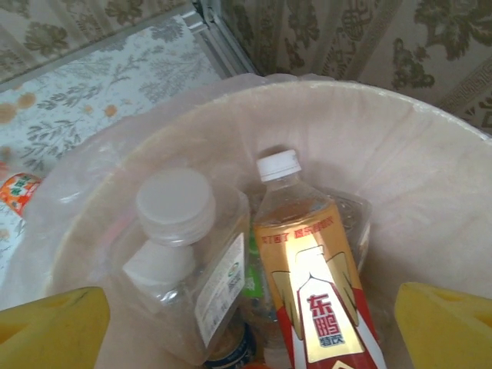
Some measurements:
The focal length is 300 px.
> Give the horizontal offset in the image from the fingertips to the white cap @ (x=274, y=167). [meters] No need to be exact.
right by 0.02 meters
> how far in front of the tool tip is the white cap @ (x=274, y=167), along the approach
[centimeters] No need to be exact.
13 centimeters
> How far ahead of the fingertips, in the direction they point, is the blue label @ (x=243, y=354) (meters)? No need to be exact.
0.13 meters
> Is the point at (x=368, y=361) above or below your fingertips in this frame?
below
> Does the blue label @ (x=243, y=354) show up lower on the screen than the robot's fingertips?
yes
